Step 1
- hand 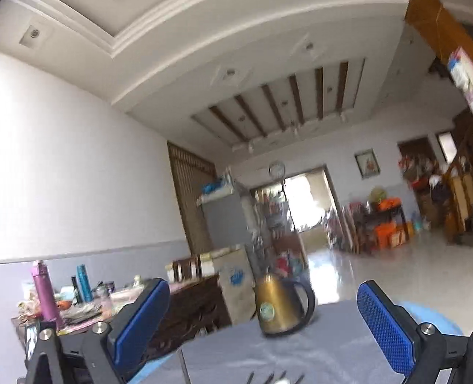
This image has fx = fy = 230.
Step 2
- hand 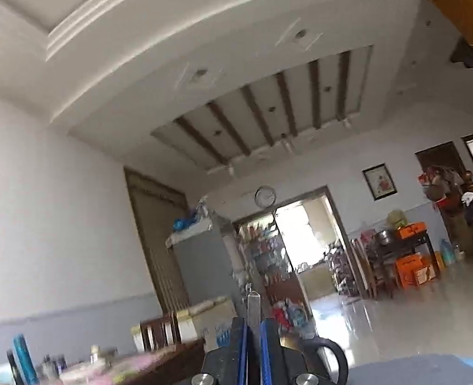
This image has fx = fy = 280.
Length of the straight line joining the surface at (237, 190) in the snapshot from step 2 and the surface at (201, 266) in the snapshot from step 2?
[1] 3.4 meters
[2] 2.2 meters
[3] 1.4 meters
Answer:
2
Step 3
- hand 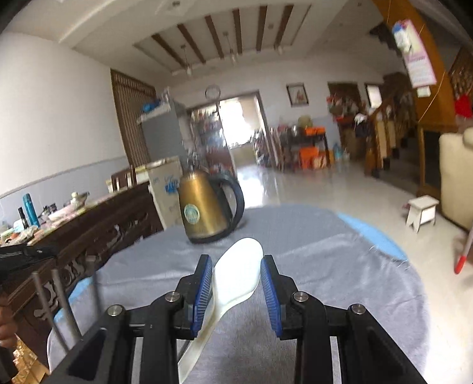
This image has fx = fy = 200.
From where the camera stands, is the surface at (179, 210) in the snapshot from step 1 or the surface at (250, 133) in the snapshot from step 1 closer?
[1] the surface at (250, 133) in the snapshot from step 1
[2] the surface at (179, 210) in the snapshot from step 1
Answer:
2
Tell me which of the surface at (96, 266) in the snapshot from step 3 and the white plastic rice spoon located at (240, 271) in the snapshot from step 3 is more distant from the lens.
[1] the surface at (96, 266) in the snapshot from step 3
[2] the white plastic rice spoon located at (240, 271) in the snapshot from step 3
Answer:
1
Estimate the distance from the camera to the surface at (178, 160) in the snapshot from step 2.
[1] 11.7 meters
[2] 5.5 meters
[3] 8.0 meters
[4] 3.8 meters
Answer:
4
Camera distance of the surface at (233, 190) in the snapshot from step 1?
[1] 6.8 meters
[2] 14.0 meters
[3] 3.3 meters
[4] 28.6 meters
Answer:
3
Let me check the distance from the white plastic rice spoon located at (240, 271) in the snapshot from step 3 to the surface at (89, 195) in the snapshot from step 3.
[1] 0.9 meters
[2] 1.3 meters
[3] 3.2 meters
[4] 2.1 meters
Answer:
4
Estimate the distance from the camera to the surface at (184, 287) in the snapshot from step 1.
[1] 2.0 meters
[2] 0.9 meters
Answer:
2
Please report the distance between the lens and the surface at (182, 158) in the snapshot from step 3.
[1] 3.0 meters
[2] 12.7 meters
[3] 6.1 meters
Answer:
1
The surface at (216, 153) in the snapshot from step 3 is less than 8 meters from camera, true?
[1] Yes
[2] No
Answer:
1
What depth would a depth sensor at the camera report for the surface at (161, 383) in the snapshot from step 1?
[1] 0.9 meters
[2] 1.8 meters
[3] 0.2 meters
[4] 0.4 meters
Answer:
4
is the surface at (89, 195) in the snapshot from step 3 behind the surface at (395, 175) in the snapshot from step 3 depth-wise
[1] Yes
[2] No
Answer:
2
